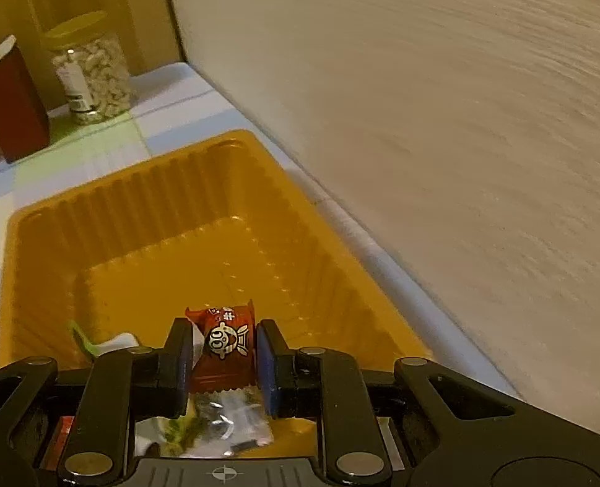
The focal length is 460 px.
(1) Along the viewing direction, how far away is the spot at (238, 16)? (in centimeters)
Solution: 42.9 centimeters
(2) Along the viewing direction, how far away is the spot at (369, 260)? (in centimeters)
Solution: 35.1 centimeters
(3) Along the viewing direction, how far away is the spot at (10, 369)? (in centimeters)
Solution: 7.7 centimeters
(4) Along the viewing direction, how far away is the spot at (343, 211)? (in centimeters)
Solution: 39.7 centimeters
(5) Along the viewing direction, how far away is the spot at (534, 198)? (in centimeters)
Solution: 19.7 centimeters
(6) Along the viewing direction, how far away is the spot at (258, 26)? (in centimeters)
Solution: 40.1 centimeters
